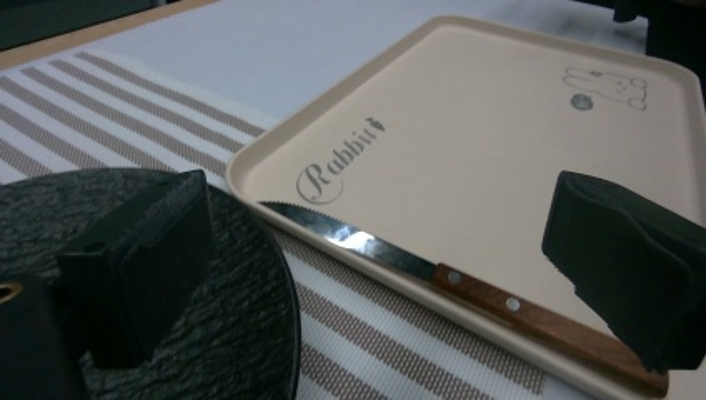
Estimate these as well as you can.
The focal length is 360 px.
The scene depth at the spot at (340,282) is 182 millimeters.
Depth-wise, of the spot at (585,19) and the knife seen at (467,289), the nearer is the knife seen at (467,289).
The distance between the camera and the plate seen at (215,332) comes out to 148 millimeters.
The spot at (467,244) is at a depth of 197 millimeters.
